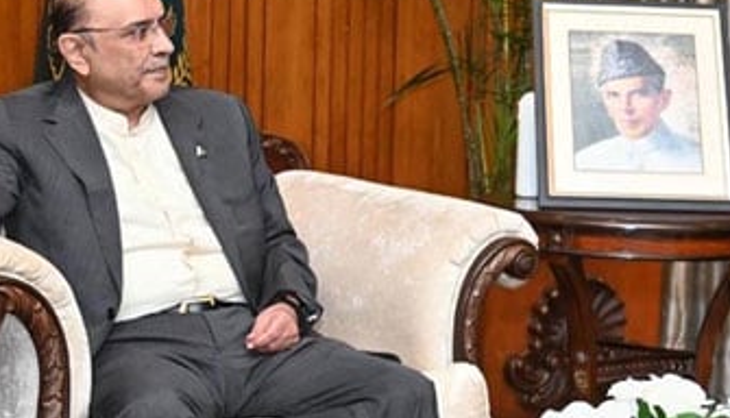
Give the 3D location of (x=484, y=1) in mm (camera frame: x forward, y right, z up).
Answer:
(5699, 345, 598)

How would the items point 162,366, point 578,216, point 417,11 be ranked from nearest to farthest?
1. point 162,366
2. point 578,216
3. point 417,11

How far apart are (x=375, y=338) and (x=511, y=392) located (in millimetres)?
1280

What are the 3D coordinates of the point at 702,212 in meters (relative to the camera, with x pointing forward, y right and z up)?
(4.49, 0.77, -0.01)

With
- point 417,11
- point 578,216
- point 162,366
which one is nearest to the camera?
point 162,366

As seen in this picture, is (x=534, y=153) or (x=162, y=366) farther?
(x=534, y=153)

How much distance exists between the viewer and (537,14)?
4617 mm

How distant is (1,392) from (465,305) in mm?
907

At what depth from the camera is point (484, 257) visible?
3847mm

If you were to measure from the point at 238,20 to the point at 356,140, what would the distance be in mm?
564

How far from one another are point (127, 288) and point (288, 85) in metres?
2.01

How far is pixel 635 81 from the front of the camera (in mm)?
4608

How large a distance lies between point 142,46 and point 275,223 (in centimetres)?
46

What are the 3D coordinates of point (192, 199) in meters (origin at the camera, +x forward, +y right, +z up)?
(3.90, -0.34, 0.02)

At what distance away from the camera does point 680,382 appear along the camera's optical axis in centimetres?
226

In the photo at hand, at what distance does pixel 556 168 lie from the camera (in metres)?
4.52

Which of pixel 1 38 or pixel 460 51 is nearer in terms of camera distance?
pixel 1 38

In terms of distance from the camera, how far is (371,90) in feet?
19.2

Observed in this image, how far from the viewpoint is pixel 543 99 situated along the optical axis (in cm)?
454

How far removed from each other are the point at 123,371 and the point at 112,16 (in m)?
0.68

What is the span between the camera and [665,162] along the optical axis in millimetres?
4552

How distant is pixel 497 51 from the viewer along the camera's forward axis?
220 inches

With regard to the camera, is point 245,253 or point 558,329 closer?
point 245,253
